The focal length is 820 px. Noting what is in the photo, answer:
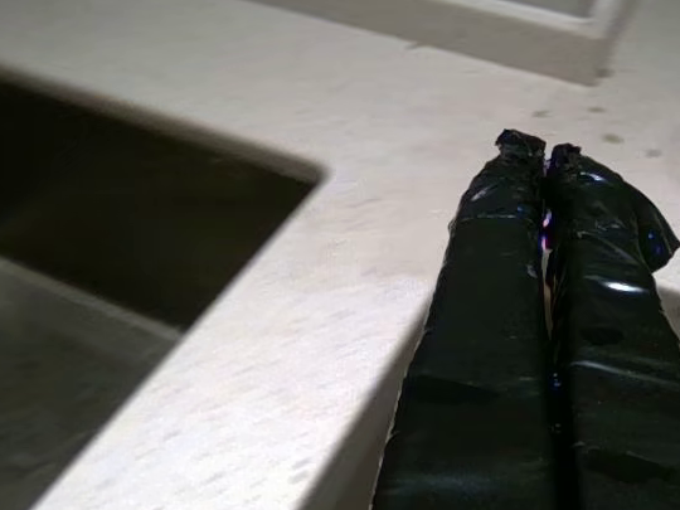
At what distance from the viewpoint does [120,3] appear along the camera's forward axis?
0.685 metres

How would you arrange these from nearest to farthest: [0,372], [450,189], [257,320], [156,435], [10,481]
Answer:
[156,435]
[257,320]
[450,189]
[10,481]
[0,372]

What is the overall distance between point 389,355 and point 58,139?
0.355 metres

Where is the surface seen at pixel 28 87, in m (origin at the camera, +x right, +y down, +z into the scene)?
(-0.217, -0.119, 0.623)

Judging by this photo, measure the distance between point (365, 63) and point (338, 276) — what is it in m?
0.221

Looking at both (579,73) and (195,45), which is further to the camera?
(195,45)

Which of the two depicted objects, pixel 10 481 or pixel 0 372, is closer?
pixel 10 481

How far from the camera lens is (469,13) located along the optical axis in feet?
1.936

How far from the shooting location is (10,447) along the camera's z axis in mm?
642

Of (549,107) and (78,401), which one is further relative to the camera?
(78,401)

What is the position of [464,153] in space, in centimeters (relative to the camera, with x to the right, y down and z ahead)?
(8.1, -6.5, 52.4)

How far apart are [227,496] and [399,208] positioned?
0.201 meters

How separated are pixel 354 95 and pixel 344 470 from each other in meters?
0.289

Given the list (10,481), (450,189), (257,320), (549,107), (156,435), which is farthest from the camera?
(10,481)

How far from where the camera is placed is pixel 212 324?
428 millimetres

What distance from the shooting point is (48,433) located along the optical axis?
64.8cm

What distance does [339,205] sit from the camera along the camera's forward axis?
49.2cm

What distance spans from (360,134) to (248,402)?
220 millimetres

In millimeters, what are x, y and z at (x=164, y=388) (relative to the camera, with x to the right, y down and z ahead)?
(-79, 62, 401)

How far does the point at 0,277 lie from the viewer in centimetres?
76.2

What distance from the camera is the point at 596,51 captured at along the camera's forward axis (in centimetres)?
55.9

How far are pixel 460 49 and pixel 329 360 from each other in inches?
11.96

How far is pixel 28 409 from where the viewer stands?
2.181ft
